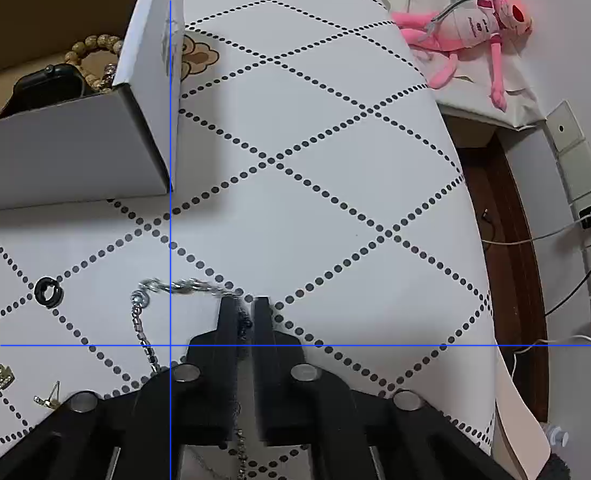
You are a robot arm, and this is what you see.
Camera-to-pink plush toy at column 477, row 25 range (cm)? 49.2cm
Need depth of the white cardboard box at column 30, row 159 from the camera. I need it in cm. 9.0cm
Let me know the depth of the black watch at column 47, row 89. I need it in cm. 11.7cm
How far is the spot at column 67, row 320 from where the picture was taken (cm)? 11.6cm
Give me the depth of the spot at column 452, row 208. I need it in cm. 15.6cm
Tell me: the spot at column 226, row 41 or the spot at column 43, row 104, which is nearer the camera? the spot at column 43, row 104
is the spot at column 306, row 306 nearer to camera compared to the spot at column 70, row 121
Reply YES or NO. NO
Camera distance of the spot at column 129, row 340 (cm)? 11.9cm
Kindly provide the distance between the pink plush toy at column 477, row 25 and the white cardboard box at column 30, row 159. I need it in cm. 74.1cm
